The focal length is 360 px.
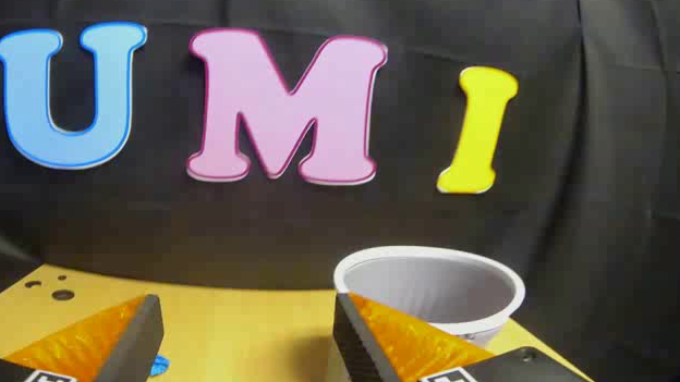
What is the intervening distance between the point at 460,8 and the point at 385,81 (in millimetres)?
277

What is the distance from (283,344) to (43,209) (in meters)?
0.605

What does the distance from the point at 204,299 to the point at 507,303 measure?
0.601m

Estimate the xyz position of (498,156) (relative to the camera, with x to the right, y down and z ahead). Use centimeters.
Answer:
(38.1, -7.8, 76.3)

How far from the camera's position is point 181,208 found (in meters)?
0.641

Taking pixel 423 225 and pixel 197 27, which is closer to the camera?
pixel 197 27

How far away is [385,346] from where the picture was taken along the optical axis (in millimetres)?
113

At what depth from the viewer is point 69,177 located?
0.554m

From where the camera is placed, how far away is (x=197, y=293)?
0.712m

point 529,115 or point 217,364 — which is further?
point 529,115

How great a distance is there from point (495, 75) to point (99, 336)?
2.706 ft

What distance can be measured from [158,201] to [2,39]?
21.61 inches

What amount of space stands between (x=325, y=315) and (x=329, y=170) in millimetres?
339

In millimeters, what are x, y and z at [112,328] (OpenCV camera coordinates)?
(-79, 63, 101)

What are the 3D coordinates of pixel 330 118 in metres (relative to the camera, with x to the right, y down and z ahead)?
(-0.014, -0.154, 0.641)

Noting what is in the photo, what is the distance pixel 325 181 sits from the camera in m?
0.683

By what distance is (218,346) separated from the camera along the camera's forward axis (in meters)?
0.532

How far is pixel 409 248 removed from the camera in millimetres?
479

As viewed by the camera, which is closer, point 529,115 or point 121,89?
point 121,89

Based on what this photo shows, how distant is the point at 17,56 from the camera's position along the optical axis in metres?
0.422

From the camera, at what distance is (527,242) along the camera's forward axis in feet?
2.906
